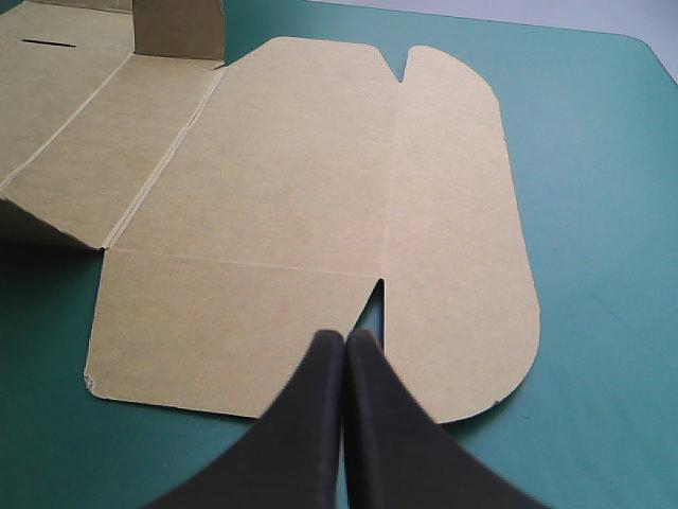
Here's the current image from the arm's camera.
Seen from the camera, the surface at (65, 440) lies at a depth of two hundred thirty-eight millimetres.
Seen from the camera, the surface at (570, 483) lies at a depth of two hundred forty millimetres.
Seen from the camera, the surface at (608, 15) lies at a depth of six hundred thirty-three millimetres.
Seen from the camera, the surface at (443, 438) lies at a depth of seventy-seven millimetres.
